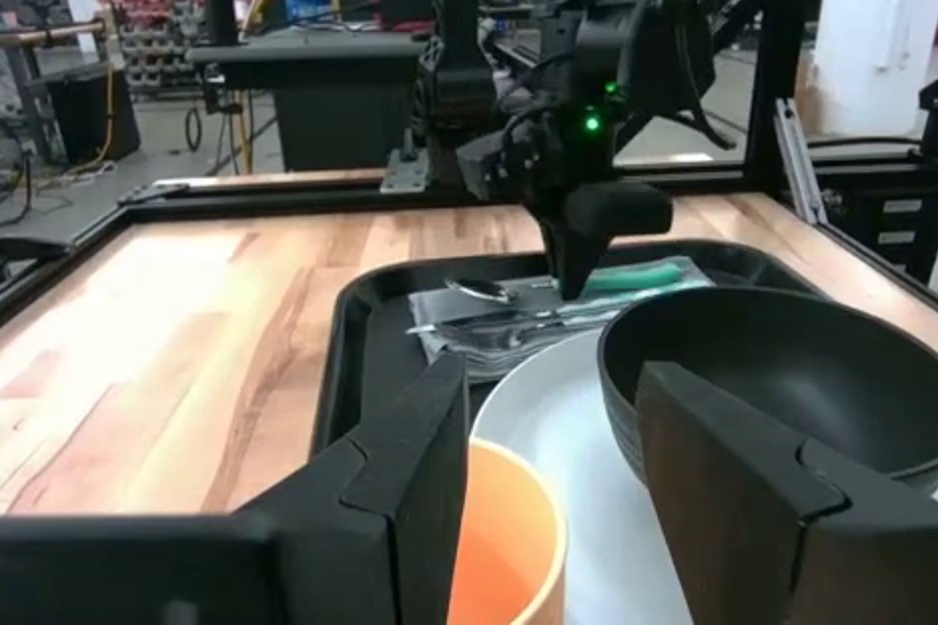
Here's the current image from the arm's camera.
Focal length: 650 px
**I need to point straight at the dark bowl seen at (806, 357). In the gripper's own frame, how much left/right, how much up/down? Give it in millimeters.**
The sideways and vertical offset from the gripper's axis to the dark bowl seen at (806, 357) is 153 millimeters to the right and 103 millimeters down.

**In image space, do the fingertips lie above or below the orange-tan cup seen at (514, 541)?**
In the shot, the fingertips are above the orange-tan cup seen at (514, 541).

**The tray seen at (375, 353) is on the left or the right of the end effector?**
Left for the tray seen at (375, 353).

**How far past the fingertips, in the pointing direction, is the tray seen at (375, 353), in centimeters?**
The tray seen at (375, 353): 32 centimeters.

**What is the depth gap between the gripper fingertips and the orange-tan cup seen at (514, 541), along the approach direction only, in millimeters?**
Approx. 76 millimeters.

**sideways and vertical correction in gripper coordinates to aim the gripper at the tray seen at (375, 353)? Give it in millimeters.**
In the gripper's frame, pointing the fingers straight at the tray seen at (375, 353) calls for a shift of 97 millimeters to the left and 160 millimeters down.

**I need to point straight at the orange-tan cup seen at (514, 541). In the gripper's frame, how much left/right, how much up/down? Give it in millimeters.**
It's 4 millimeters to the left and 104 millimeters down.

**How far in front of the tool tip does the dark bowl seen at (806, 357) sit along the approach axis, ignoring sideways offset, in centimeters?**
21 centimeters.

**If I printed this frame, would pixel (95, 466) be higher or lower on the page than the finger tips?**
Pixel (95, 466) is lower in the frame.

